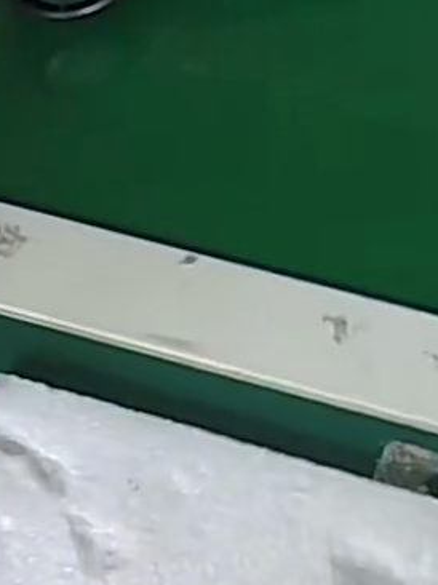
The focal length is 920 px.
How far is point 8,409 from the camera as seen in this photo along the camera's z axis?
29.9 centimetres

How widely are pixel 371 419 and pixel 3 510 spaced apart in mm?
126

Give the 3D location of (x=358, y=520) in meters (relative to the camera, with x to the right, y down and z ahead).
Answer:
(0.044, 0.072, 0.291)

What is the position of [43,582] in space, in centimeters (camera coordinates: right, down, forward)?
(-5.4, 8.9, 28.0)

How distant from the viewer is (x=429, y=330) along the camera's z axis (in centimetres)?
32.5

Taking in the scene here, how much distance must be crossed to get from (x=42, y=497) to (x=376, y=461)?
0.11m

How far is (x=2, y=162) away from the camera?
38.8 cm

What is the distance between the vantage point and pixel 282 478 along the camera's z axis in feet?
0.96

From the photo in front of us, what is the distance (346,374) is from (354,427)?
1.9 cm

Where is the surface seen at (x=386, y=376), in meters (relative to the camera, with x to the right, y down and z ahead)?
(0.057, 0.029, 0.320)

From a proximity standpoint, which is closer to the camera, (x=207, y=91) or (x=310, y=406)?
(x=310, y=406)

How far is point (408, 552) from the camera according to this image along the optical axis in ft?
0.94

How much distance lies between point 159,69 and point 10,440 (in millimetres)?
196

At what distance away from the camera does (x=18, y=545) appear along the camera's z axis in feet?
0.93

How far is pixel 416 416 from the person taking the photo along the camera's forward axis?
1.036ft

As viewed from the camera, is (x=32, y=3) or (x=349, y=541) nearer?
(x=349, y=541)

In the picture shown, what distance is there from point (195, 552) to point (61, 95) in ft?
0.70

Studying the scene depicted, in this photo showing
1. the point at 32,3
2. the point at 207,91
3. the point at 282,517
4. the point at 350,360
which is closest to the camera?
the point at 282,517

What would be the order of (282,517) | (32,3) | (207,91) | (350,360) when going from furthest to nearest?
(207,91) → (32,3) → (350,360) → (282,517)

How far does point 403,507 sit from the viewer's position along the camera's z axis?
0.29 metres

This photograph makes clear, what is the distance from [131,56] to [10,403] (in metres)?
0.18

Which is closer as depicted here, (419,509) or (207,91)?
(419,509)

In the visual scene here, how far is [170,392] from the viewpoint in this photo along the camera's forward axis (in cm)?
30.7
